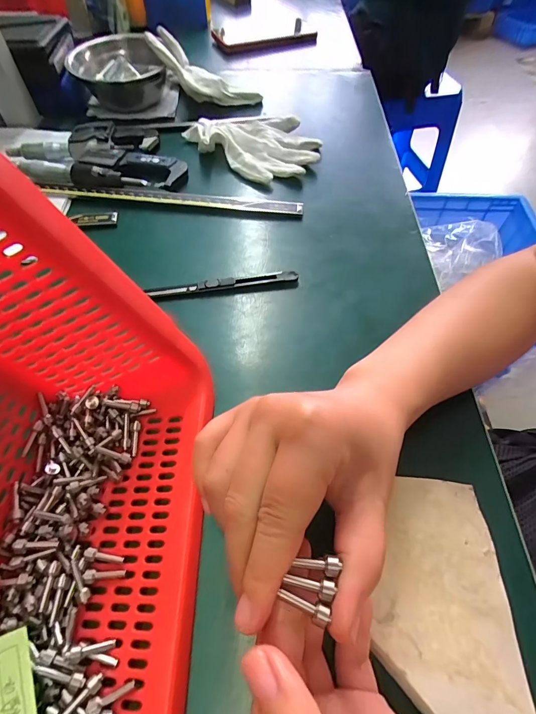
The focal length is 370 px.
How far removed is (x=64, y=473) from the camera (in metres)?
0.23

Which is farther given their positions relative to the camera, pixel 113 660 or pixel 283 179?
pixel 283 179

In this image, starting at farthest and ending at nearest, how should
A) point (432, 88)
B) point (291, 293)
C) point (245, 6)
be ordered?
point (432, 88), point (245, 6), point (291, 293)

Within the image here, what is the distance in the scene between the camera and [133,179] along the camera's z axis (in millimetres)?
379

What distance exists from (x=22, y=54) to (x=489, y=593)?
629mm

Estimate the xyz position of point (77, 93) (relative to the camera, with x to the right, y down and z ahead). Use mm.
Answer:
(-228, -315, 444)

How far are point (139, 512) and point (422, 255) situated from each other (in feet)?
1.01

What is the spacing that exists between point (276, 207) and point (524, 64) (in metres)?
2.32

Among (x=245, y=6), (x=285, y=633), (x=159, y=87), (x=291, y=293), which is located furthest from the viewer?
(x=245, y=6)

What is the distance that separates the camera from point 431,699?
174mm

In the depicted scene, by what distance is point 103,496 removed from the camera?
0.753 feet

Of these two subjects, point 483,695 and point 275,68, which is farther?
point 275,68

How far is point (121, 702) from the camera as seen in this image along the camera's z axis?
17.4 centimetres

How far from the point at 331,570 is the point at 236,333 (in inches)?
7.77

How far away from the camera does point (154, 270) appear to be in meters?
0.34

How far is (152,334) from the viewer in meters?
0.22

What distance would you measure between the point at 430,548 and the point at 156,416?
0.608ft

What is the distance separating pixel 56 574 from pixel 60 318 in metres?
0.14

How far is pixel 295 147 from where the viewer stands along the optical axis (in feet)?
1.38

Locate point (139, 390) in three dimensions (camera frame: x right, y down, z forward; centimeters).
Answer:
(-8.8, 2.3, 25.5)

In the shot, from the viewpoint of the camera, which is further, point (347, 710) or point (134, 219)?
point (134, 219)

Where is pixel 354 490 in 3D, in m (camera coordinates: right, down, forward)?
(0.037, 0.058, 0.161)

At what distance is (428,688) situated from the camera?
17.6 centimetres
